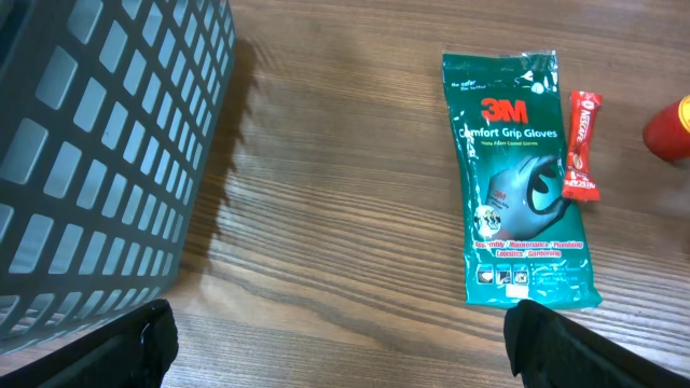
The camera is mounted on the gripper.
The left-right offset of the bag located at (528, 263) with respect to the end effector is 18 cm to the right.
The gap from the gripper tips to the red sachet located at (580, 190) is around 37 cm.
The gripper's remaining advance to be level with the bag is 21 cm.
